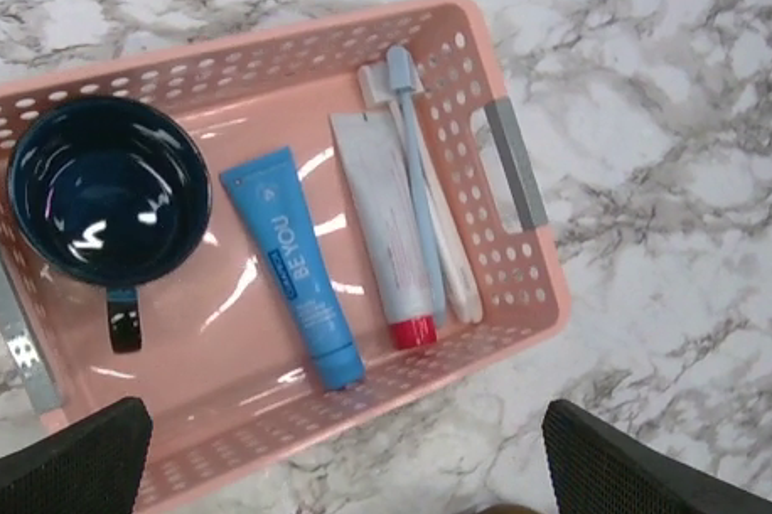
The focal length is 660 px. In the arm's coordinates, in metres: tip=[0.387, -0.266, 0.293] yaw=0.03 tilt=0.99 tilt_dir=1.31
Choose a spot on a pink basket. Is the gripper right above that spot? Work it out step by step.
Pink basket: pixel (221, 373)
Spot straight below the gripper: (183, 384)
Offset right in the image ~ 0.023 m
Offset up in the image ~ 0.006 m
Image right, in the arm's axes = (cos(yaw), sin(yaw)) = (cos(0.03), sin(0.03)) = (1.000, 0.030)
Image up, in the arm's axes = (-sin(yaw), cos(yaw)) = (-0.030, 1.000)
Move = offset right * image right + offset up * image up = 0.023 * (1.000, 0.030) + 0.006 * (-0.030, 1.000) = (0.023, 0.007) m
Goal = tip + move = (0.387, -0.266) + (0.023, 0.007) = (0.410, -0.259) m
Distance to move = sqrt(0.023**2 + 0.007**2) = 0.024 m
Lined up (within 0.02 m)? 0.024 >= 0.02, so no
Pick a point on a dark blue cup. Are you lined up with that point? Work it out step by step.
Dark blue cup: pixel (108, 179)
Spot straight below the gripper: (183, 384)
Offset right in the image ~ -0.045 m
Offset up in the image ~ 0.116 m
Image right, in the arm's axes = (cos(yaw), sin(yaw)) = (cos(0.03), sin(0.03)) = (1.000, 0.030)
Image up, in the arm's axes = (-sin(yaw), cos(yaw)) = (-0.030, 1.000)
Move = offset right * image right + offset up * image up = -0.045 * (1.000, 0.030) + 0.116 * (-0.030, 1.000) = (-0.048, 0.115) m
Goal = tip + move = (0.387, -0.266) + (-0.048, 0.115) = (0.339, -0.151) m
Distance to move = sqrt((-0.048)**2 + 0.115**2) = 0.125 m
Lined up (within 0.02 m)? 0.125 >= 0.02, so no
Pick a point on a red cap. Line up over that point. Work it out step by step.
Red cap: pixel (415, 331)
Spot straight below the gripper: (183, 384)
Offset right in the image ~ 0.139 m
Offset up in the image ~ 0.033 m
Image right, in the arm's axes = (cos(yaw), sin(yaw)) = (cos(0.03), sin(0.03)) = (1.000, 0.030)
Image up, in the arm's axes = (-sin(yaw), cos(yaw)) = (-0.030, 1.000)
Move = offset right * image right + offset up * image up = 0.139 * (1.000, 0.030) + 0.033 * (-0.030, 1.000) = (0.138, 0.037) m
Goal = tip + move = (0.387, -0.266) + (0.138, 0.037) = (0.525, -0.229) m
Distance to move = sqrt(0.138**2 + 0.037**2) = 0.143 m
Lined up to begin with (within 0.02 m)? 0.143 >= 0.02, so no
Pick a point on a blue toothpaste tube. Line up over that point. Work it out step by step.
Blue toothpaste tube: pixel (265, 194)
Spot straight below the gripper: (183, 384)
Offset right in the image ~ 0.044 m
Offset up in the image ~ 0.115 m
Image right, in the arm's axes = (cos(yaw), sin(yaw)) = (cos(0.03), sin(0.03)) = (1.000, 0.030)
Image up, in the arm's axes = (-sin(yaw), cos(yaw)) = (-0.030, 1.000)
Move = offset right * image right + offset up * image up = 0.044 * (1.000, 0.030) + 0.115 * (-0.030, 1.000) = (0.041, 0.116) m
Goal = tip + move = (0.387, -0.266) + (0.041, 0.116) = (0.428, -0.150) m
Distance to move = sqrt(0.041**2 + 0.116**2) = 0.123 m
Lined up to begin with (within 0.02 m)? 0.123 >= 0.02, so no
